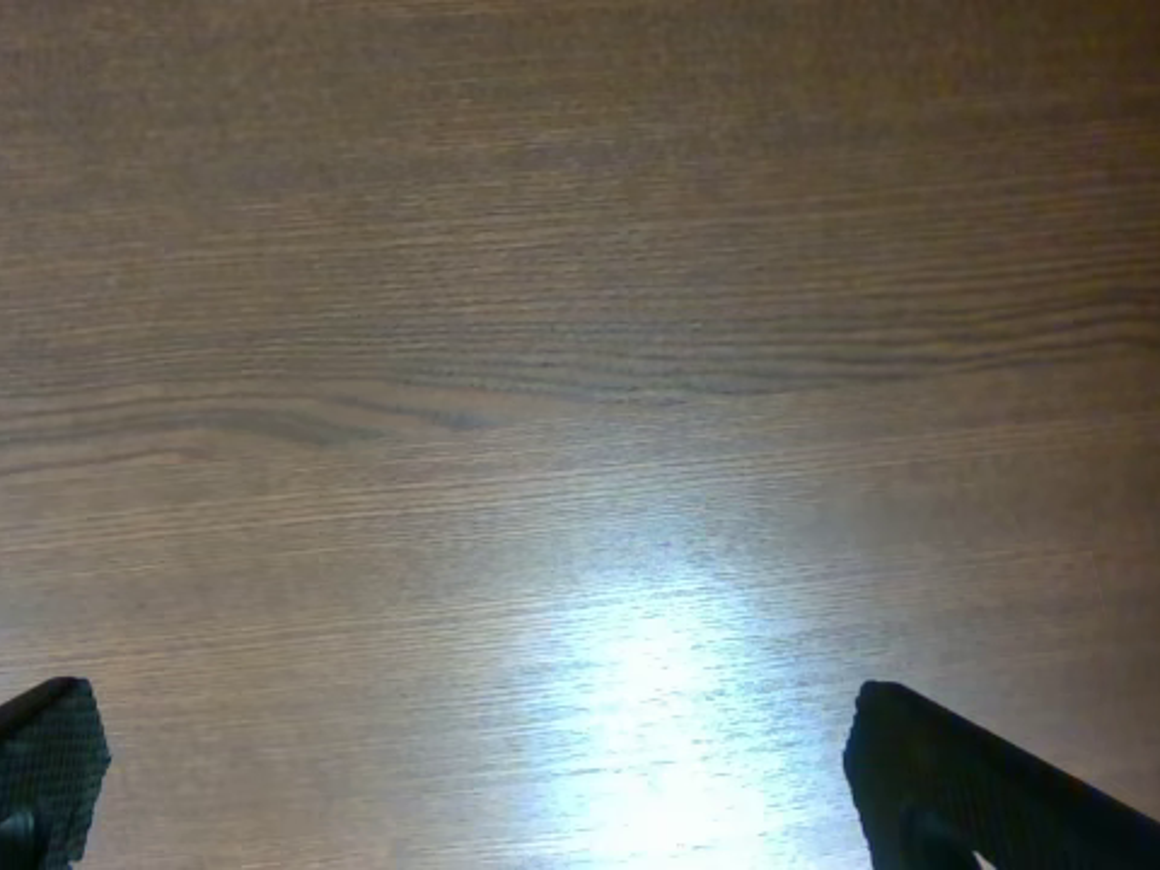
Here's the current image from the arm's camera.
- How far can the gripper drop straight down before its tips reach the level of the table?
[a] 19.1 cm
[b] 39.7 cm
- a
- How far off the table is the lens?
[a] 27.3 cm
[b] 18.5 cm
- a
